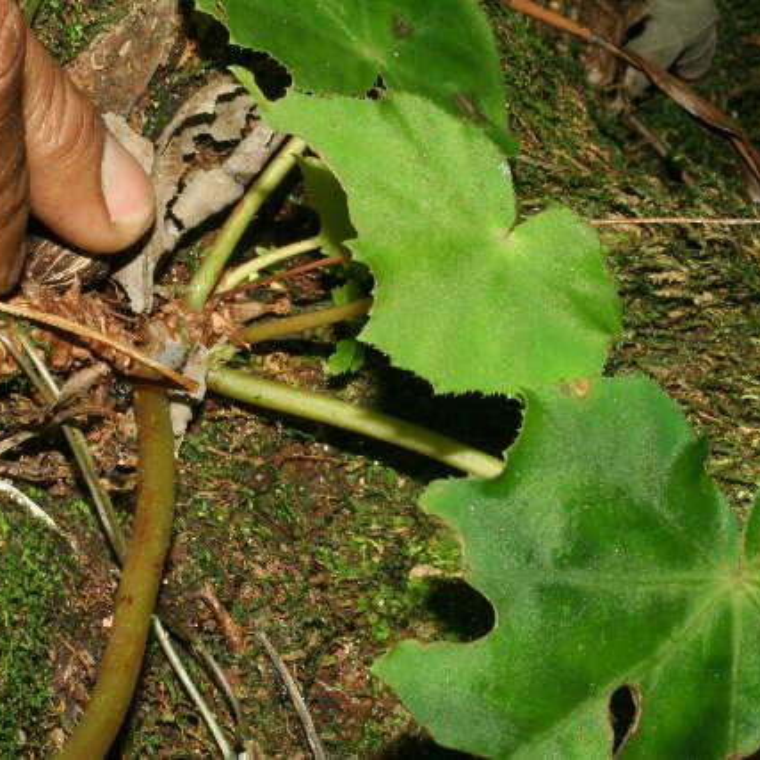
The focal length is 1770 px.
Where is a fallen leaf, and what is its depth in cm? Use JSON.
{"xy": [198, 175], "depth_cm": 31.0}
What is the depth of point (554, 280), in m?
0.275
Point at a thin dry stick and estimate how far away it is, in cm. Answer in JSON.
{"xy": [709, 219], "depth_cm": 32.7}
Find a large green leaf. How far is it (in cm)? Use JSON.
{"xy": [458, 248], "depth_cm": 27.2}
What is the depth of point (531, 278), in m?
0.274
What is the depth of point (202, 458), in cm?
30.2
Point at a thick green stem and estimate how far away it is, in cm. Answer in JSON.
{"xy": [351, 420], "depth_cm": 29.7}
